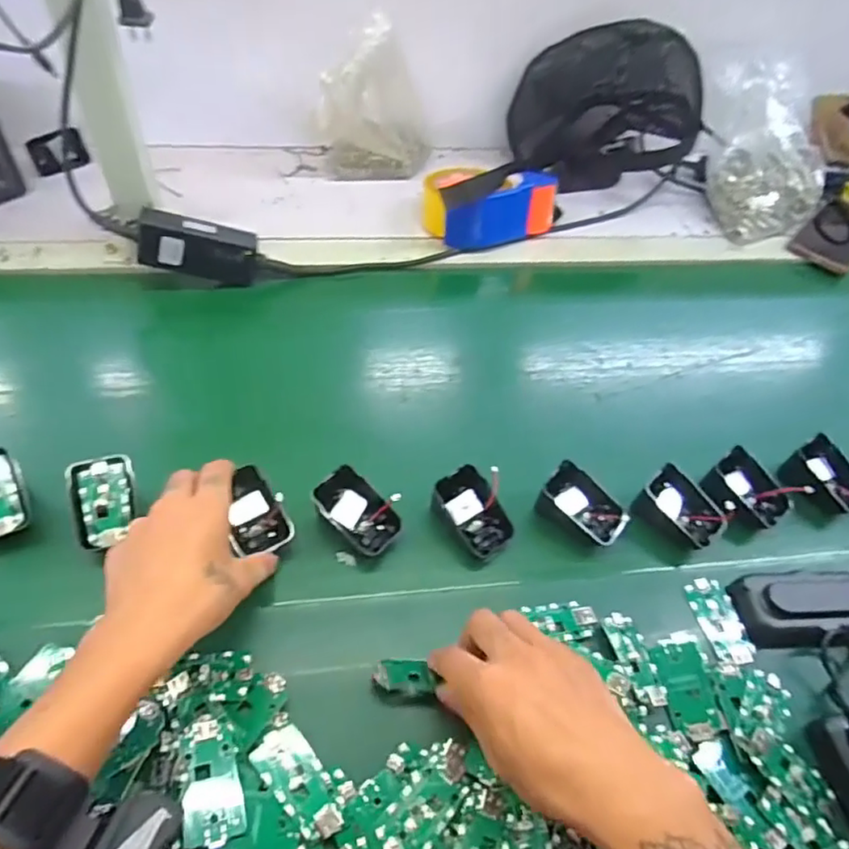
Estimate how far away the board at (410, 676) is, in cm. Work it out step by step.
Edge pixels: (371, 679), (440, 679)
Physical span ≈ 4.5 cm
Span in the image = 440 - 371 = 69 px
Focal length ≈ 590 px
Distance = focal length · physical span / span in the image = 590 · 4.5 / 69 = 38.5 cm
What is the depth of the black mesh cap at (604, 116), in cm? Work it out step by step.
Edge pixels: (507, 111), (702, 110)
Physical span ≈ 26.1 cm
Span in the image = √((702 - 507)² + (111 - 110)²) = 195 px
Distance = focal length · physical span / span in the image = 590 · 26.1 / 195 = 79.0 cm
